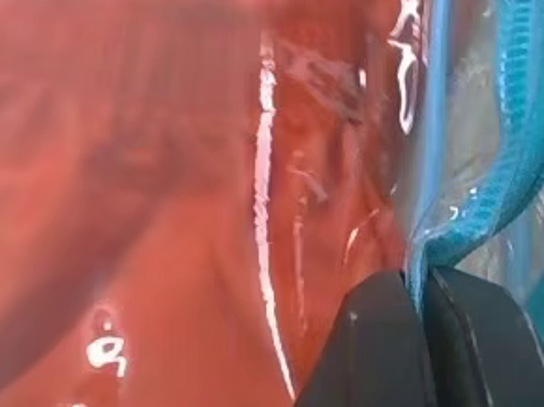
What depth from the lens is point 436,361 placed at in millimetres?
74

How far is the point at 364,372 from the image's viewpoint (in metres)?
0.067

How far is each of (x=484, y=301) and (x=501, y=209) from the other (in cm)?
2.1

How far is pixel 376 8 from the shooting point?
14.3cm

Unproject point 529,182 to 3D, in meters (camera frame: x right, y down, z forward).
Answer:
(0.035, -0.003, 0.099)

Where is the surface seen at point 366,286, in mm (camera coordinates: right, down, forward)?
(10, 9, 81)

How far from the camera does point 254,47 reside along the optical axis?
15.1cm

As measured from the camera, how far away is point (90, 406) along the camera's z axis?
0.128m

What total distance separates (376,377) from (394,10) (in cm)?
9.2

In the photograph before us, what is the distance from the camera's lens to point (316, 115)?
13.4 centimetres

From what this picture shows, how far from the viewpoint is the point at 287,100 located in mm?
139

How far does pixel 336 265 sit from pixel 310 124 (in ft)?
0.097

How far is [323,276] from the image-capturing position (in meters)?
0.117

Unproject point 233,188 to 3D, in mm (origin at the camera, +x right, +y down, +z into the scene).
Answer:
(-7, -3, 136)

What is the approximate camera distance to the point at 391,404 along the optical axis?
2.49 inches
